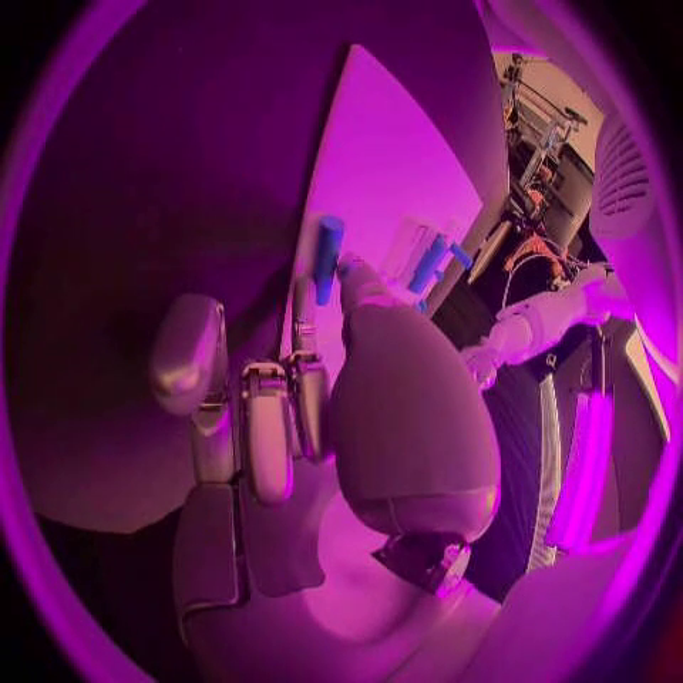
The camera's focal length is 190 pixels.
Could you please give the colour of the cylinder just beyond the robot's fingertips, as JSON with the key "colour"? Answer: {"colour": "blue"}
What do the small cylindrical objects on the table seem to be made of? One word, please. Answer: Plastic
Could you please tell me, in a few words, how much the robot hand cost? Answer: Sorry, the photo can't show that.
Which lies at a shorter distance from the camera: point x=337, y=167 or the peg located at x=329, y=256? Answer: Point x=337, y=167.
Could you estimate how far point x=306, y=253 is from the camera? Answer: 11.2 centimetres.
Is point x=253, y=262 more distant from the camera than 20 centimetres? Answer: No.
